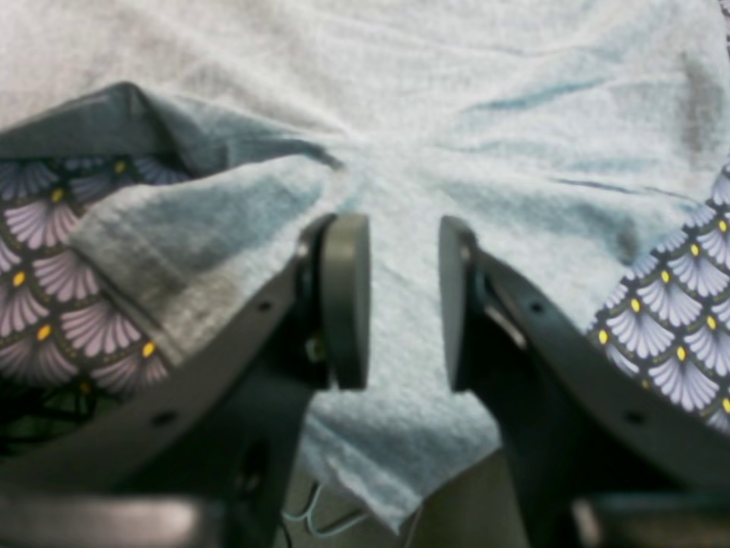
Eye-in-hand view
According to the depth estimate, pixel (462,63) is 241 mm from the camera.
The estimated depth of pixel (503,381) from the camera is 81 mm.
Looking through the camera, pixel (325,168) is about 208 mm away.
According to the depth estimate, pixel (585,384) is 60 mm from the camera.
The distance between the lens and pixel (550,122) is 231 mm.
